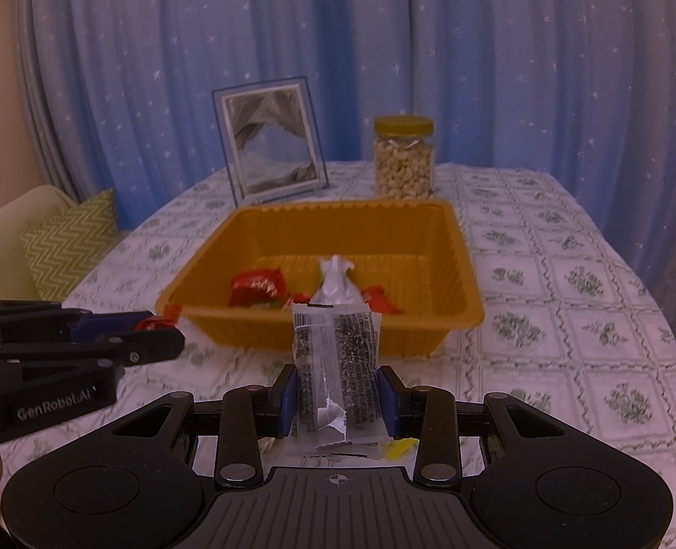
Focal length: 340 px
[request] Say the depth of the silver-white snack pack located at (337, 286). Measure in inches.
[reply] 13.0 inches.
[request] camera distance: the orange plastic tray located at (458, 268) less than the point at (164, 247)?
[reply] Yes.
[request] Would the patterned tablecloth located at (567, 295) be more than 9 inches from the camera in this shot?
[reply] Yes.
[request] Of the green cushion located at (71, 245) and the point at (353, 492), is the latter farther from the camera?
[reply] No.
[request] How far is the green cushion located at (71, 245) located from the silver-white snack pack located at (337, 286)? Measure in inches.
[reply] 37.0 inches.
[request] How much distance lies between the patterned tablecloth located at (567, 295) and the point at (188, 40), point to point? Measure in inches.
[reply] 40.0 inches.
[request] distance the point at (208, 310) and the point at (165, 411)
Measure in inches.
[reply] 7.6 inches.
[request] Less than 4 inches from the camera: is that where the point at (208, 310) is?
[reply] No.
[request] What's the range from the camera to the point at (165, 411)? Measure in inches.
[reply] 3.0 inches.
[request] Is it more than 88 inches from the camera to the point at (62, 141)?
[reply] No.
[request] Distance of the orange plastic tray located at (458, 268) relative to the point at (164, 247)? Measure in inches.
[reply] 17.3 inches.
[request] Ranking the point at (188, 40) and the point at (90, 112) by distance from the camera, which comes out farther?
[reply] The point at (90, 112).
